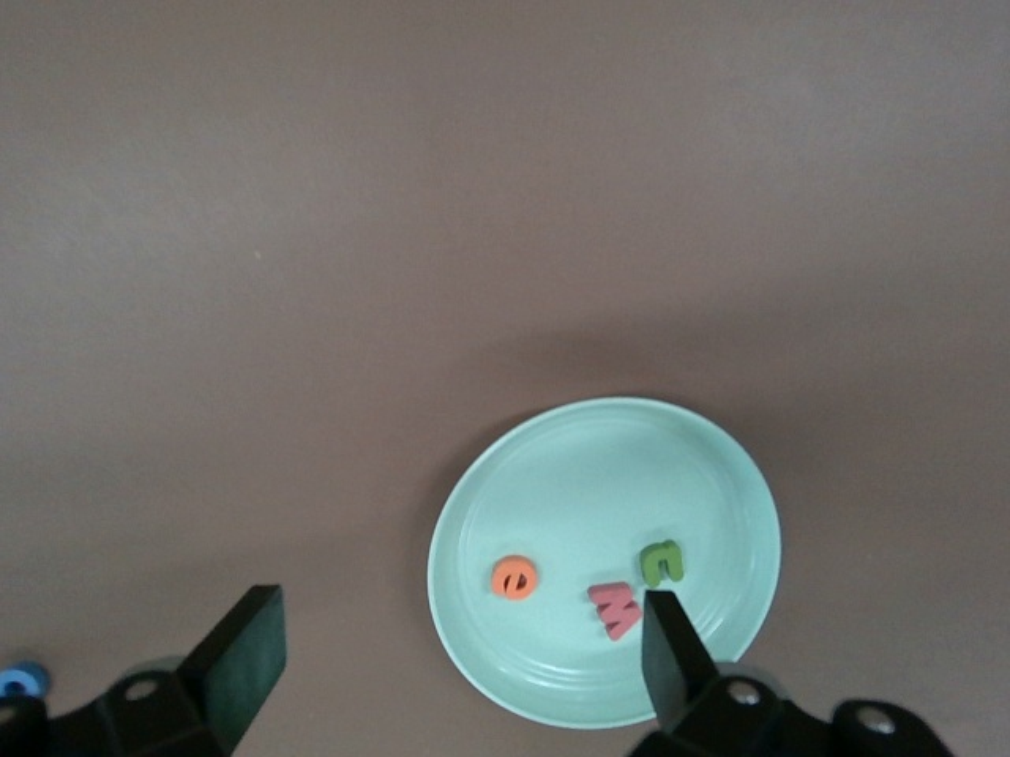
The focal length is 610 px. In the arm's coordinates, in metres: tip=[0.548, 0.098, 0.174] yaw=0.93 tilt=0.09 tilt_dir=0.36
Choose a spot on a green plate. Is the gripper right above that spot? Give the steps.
Green plate: pixel (584, 467)
Spot straight below the gripper: (462, 437)
Error right in the image ≈ 0.068 m
Error up in the image ≈ -0.019 m
Image right, in the arm's axes = (cos(yaw), sin(yaw)) = (cos(0.93), sin(0.93)) = (0.598, 0.802)
Image up, in the arm's axes = (-sin(yaw), cos(yaw)) = (-0.802, 0.598)
Move = error right × image right + error up × image up = 0.068 × (0.598, 0.802) + (-0.019) × (-0.802, 0.598) = (0.056, 0.043) m
Goal = tip + move = (0.548, 0.098) + (0.056, 0.043) = (0.604, 0.141) m
Distance to move = √(0.056² + 0.043²) = 0.071 m
Lined up (within 0.02 m)? 0.071 ≥ 0.02, so no
